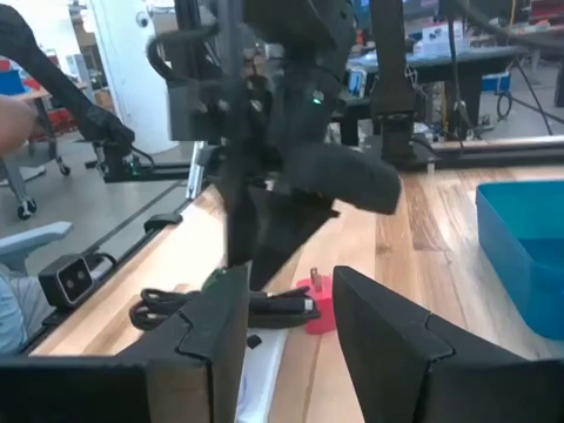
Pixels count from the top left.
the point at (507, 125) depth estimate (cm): 372
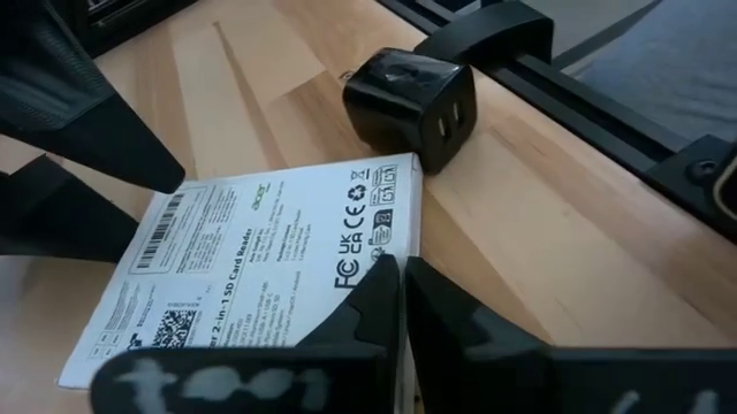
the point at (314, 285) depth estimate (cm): 12
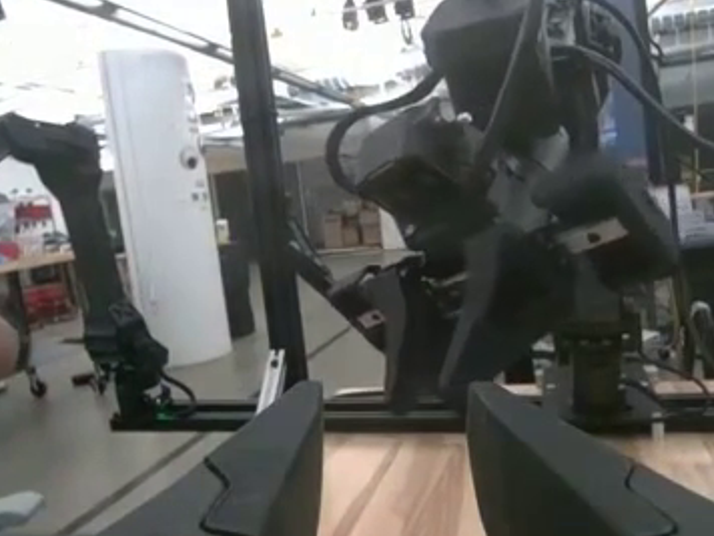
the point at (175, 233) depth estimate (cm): 449
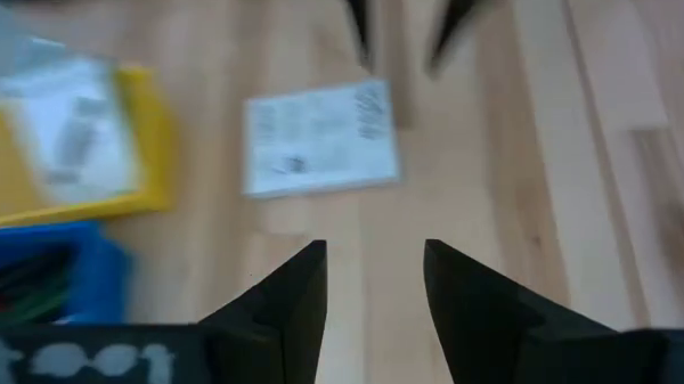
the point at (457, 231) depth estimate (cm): 26
